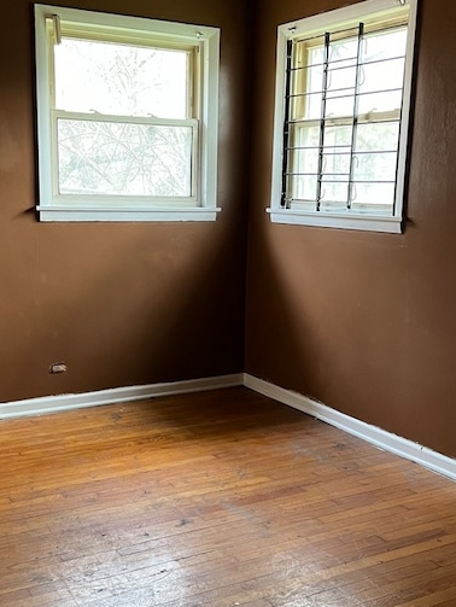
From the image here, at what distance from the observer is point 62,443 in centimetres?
384

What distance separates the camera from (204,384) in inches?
195

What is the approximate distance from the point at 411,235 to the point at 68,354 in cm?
211

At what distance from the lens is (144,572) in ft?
8.42

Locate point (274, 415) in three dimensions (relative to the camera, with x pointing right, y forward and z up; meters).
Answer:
(0.28, 4.45, -0.69)

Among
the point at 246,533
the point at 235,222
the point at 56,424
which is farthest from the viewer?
the point at 235,222

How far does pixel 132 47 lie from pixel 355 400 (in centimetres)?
247

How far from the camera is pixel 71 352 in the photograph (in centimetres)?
442

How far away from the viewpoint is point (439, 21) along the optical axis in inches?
138

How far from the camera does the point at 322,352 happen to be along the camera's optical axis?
4373mm

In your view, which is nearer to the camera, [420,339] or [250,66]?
[420,339]

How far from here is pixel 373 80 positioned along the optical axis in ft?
12.9

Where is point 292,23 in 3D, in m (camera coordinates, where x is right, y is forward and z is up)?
(0.38, 4.42, 1.64)

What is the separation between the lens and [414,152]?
3651 millimetres

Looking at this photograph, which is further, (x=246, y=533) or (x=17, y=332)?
(x=17, y=332)

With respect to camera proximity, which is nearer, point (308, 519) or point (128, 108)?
point (308, 519)

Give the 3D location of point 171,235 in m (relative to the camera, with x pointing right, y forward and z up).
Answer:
(-0.36, 4.68, 0.43)

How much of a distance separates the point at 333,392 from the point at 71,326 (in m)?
1.61

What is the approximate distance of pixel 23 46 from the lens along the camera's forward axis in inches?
159

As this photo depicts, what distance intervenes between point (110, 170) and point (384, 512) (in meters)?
2.56

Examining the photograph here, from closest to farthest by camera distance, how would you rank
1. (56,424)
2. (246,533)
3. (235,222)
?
(246,533), (56,424), (235,222)

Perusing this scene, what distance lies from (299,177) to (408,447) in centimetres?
179

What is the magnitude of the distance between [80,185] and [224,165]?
99 centimetres
